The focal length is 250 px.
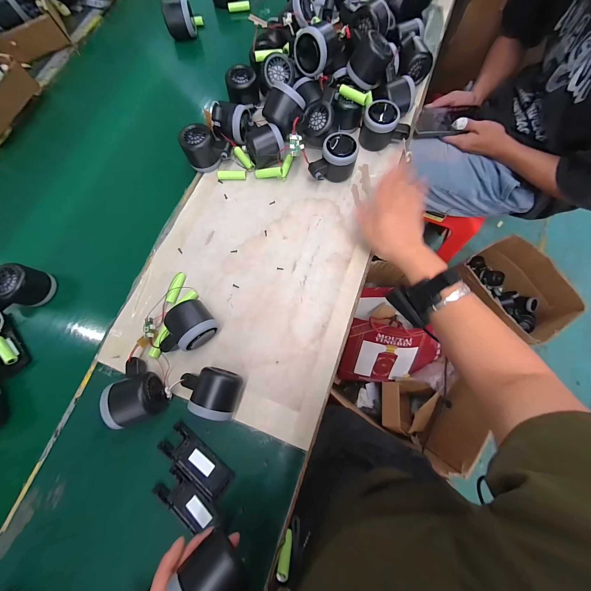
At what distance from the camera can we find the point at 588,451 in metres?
0.160

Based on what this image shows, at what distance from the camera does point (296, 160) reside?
1.487ft

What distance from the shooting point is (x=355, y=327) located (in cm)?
72.0

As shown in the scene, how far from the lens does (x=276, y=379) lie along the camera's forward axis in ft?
1.183

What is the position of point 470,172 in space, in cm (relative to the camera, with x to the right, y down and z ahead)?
(41.1, -28.9, 58.3)

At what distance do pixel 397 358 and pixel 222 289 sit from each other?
0.620 metres

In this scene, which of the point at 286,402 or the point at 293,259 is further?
the point at 293,259

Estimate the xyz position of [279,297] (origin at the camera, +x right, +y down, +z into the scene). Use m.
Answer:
(-0.025, 0.003, 0.392)

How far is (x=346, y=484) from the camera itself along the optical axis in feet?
1.209

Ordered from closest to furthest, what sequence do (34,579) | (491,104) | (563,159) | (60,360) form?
1. (34,579)
2. (60,360)
3. (563,159)
4. (491,104)

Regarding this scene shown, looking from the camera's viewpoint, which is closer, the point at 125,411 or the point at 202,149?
the point at 125,411

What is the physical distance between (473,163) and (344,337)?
1.802ft

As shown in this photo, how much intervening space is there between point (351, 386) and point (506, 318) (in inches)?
23.81

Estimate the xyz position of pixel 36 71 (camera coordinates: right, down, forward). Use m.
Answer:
(-0.571, -0.493, 0.547)

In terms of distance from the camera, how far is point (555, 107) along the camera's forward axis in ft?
1.560

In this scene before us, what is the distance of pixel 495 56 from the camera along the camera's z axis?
0.597m

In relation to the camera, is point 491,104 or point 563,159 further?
point 491,104

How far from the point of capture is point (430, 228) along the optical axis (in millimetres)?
1225

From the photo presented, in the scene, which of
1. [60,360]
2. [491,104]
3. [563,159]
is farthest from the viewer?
[491,104]

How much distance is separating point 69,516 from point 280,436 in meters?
0.281

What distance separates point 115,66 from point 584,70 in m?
0.950

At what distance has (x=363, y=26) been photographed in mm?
416

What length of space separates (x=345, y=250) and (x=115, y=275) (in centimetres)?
47.5
